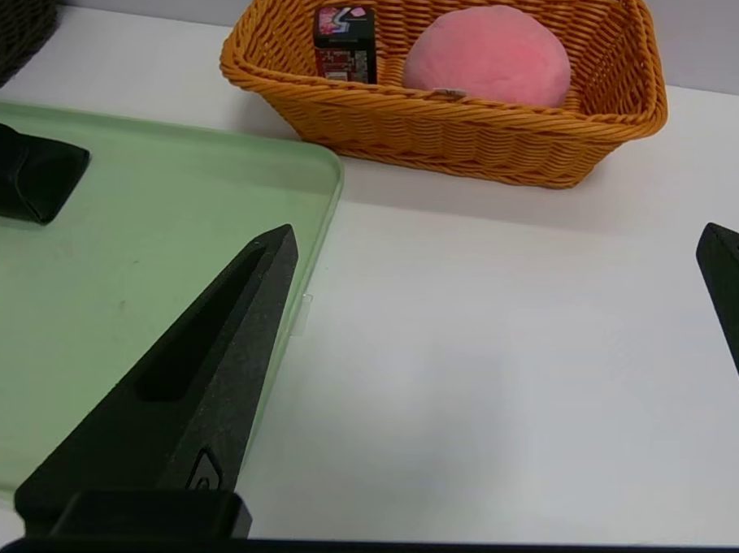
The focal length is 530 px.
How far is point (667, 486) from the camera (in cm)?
27.6
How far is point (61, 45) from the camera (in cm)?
48.0
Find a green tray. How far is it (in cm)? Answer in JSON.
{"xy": [128, 277], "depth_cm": 33.0}
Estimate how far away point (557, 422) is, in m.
0.293
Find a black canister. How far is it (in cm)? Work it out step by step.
Location: (345, 41)
Endpoints: (315, 45), (375, 45)
Size in the image = 375 - 315 = 60 px
Real size ~ 3.9 cm
Depth = focal length * real size / size in the image = 530 * 3.9 / 60 = 34.5 cm
